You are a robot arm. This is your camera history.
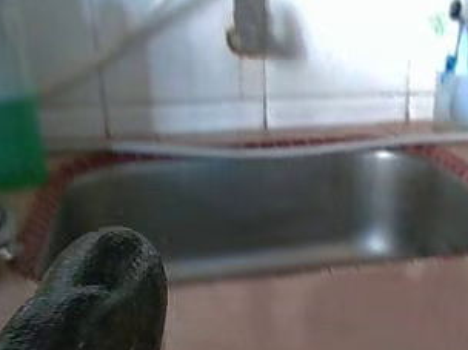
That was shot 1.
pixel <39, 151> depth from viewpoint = 583 millimetres
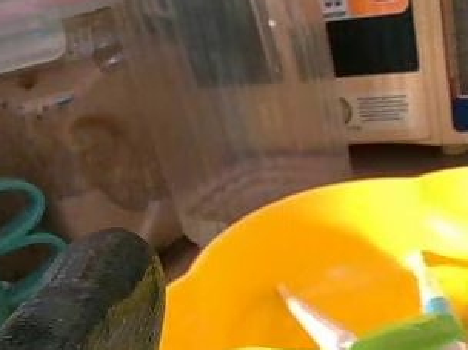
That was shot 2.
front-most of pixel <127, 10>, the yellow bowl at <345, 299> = the yellow bowl at <345, 299>
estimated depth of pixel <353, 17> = 331 millimetres
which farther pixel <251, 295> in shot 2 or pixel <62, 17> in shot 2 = pixel <62, 17> in shot 2
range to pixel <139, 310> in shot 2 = 88 millimetres
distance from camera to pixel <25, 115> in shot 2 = 274 millimetres
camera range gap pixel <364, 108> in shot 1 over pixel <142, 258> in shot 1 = 690 millimetres
